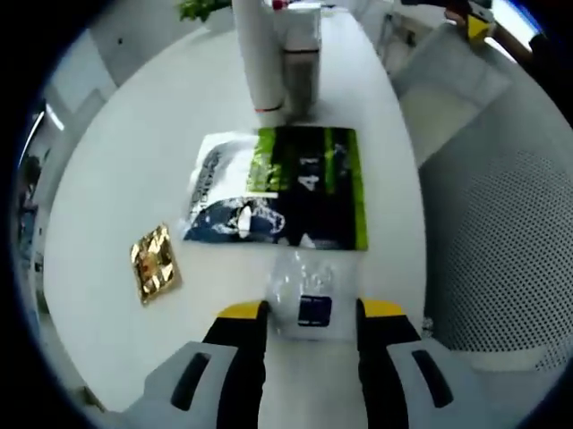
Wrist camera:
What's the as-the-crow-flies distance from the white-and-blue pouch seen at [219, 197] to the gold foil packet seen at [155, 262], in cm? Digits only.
9.0

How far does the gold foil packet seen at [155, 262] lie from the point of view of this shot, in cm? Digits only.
13.2

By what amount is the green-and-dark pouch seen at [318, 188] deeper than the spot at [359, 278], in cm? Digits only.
2.1

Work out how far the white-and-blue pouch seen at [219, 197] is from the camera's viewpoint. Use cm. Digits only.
14.9

